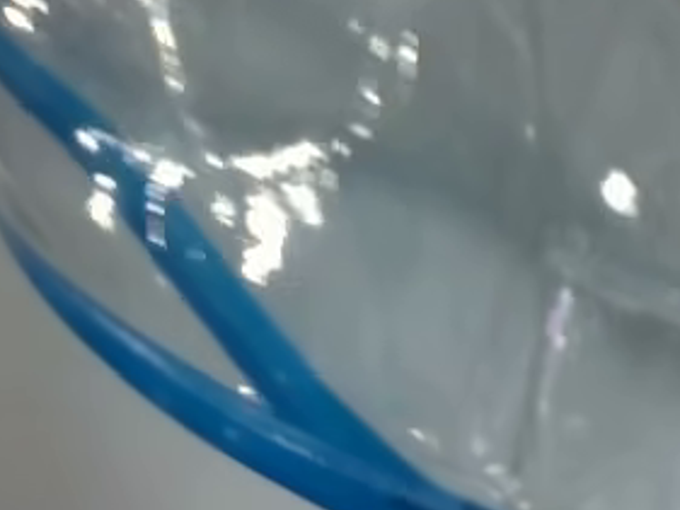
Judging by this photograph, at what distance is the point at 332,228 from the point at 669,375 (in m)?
0.070

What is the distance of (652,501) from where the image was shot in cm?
17.2

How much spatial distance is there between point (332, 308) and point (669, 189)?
74mm

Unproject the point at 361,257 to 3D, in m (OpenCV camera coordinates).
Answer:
(0.003, 0.000, 0.218)

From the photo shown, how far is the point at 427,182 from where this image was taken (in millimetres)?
203

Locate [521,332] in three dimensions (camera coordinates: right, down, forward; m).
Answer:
(0.024, 0.010, 0.190)

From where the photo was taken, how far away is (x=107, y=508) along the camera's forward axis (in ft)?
0.990

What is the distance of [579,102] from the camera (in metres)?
0.177

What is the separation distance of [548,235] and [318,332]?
5.7 centimetres

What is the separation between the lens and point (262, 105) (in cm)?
23.7

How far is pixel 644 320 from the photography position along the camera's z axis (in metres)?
0.171

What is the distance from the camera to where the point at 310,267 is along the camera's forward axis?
23.0 centimetres

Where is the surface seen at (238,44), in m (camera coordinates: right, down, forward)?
(-0.017, -0.035, 0.241)

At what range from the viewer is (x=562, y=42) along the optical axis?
17.8 cm

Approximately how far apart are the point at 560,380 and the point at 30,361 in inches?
6.77

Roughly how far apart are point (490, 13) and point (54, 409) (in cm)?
16.7

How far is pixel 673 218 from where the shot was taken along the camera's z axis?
0.166 metres

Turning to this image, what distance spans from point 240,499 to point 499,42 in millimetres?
105
